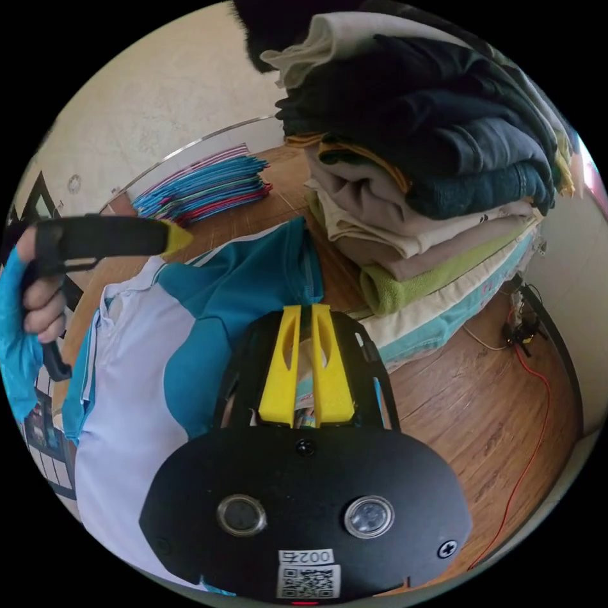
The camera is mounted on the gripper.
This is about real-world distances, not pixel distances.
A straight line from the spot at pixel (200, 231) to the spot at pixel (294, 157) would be 919 millimetres long.
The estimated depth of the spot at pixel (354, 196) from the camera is 206 millimetres.
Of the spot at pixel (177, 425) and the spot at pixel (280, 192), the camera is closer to the spot at pixel (177, 425).
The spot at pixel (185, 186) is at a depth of 386 millimetres.
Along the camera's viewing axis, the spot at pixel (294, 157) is 936 millimetres out.
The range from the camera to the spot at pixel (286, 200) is 449 millimetres.
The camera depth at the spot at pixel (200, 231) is 444 millimetres.
